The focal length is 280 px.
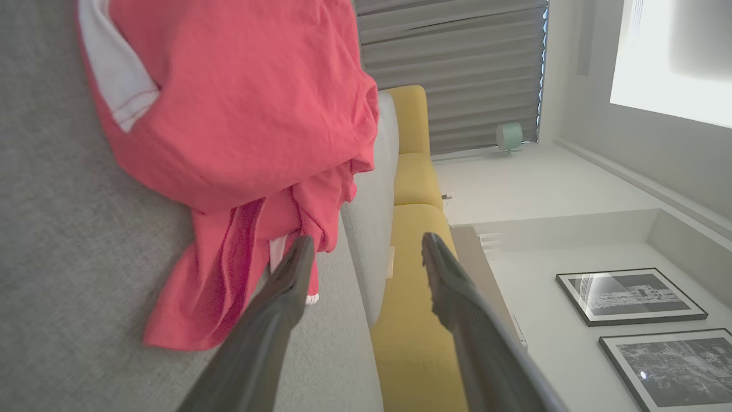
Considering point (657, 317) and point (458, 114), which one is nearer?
point (657, 317)

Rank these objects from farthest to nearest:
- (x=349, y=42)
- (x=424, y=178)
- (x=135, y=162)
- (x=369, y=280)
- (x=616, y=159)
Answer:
(x=616, y=159), (x=424, y=178), (x=369, y=280), (x=349, y=42), (x=135, y=162)

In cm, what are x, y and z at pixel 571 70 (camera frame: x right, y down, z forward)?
(235.2, -171.0, 311.2)

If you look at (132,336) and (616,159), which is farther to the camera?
(616,159)

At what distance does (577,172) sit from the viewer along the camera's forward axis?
2589 millimetres

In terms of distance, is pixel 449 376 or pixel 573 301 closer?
pixel 449 376

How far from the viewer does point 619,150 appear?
8.298ft

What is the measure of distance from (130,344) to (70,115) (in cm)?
9.8

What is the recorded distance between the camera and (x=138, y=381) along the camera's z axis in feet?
0.399

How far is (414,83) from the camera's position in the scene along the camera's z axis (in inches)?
134.63

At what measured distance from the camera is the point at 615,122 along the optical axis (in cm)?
253.3

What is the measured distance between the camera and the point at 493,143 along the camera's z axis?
144.16 inches

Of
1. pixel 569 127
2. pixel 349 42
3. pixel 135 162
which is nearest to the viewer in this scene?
pixel 135 162

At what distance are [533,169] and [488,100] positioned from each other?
115.3cm

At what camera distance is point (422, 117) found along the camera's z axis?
9.130 ft

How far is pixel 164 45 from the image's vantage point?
0.101 m

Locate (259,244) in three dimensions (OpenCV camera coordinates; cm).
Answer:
(-7.4, 1.8, 19.4)

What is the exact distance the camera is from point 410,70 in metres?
3.358

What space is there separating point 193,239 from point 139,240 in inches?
1.10

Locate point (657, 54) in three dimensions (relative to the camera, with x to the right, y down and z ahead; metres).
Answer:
(2.249, -1.274, 2.009)

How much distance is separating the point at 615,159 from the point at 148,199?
3.539 m

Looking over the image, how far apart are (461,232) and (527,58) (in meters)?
2.548

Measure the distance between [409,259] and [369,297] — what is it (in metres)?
0.495
